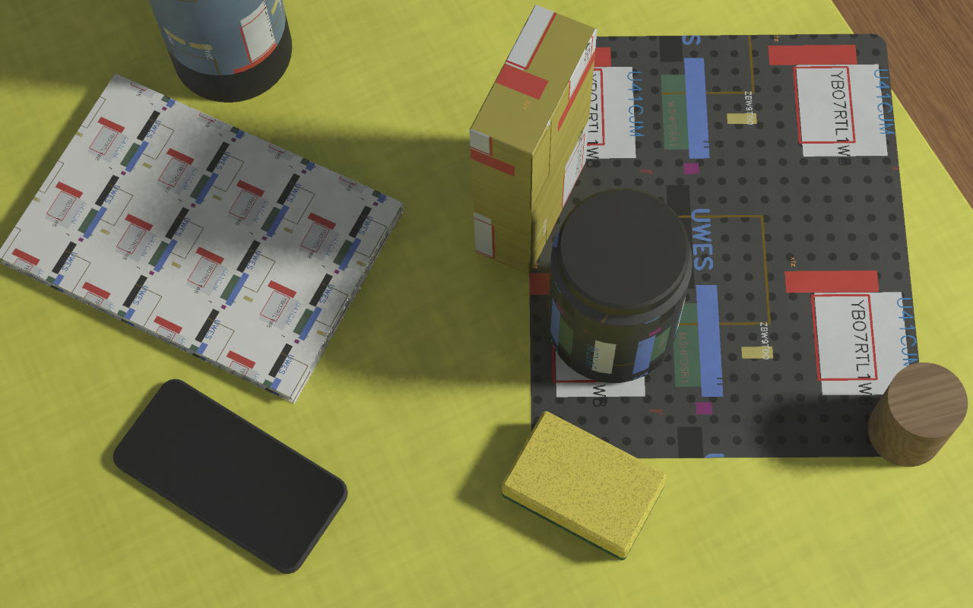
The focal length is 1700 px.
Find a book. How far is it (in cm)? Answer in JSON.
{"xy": [203, 236], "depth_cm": 117.0}
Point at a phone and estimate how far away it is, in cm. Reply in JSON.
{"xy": [231, 476], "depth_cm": 111.1}
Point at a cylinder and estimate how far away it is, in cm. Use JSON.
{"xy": [917, 414], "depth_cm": 106.0}
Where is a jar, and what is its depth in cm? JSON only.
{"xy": [618, 285], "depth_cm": 102.1}
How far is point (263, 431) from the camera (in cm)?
112.3
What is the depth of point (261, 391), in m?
1.141
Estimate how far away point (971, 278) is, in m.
1.164
